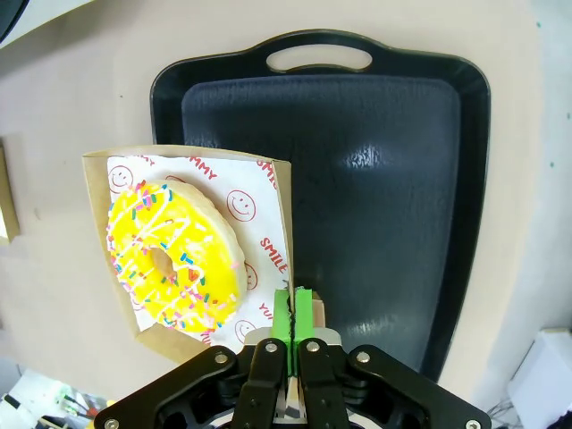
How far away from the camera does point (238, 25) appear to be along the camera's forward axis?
24.6 centimetres

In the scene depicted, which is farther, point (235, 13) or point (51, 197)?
point (51, 197)

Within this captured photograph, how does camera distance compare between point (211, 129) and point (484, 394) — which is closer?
point (211, 129)

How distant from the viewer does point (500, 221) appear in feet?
0.92

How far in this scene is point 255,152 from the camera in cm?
28.0

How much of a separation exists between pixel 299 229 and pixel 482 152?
17.8 centimetres

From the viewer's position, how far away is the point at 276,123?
0.27 meters

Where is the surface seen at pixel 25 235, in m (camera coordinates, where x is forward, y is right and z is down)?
(0.354, -0.371, 0.019)

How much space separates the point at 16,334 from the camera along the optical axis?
1.472 ft

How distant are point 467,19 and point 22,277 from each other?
0.66m

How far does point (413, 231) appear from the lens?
0.950ft

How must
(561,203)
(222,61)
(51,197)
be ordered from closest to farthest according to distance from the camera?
(222,61), (51,197), (561,203)

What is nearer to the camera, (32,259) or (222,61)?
(222,61)

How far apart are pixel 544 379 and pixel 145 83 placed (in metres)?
1.98

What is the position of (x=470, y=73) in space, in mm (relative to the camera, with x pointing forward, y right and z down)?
(217, 150, -122)

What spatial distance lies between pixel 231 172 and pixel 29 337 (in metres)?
0.60

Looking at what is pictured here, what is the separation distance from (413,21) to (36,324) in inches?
26.49

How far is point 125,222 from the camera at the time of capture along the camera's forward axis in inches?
6.02

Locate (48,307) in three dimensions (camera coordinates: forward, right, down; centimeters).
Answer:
(39.6, -37.0, 13.2)

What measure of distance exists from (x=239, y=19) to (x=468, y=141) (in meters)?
0.23

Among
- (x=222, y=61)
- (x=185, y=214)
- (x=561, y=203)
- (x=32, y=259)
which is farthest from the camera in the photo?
(x=561, y=203)

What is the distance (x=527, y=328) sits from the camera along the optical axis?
132.4 centimetres

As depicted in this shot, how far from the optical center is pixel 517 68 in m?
0.23
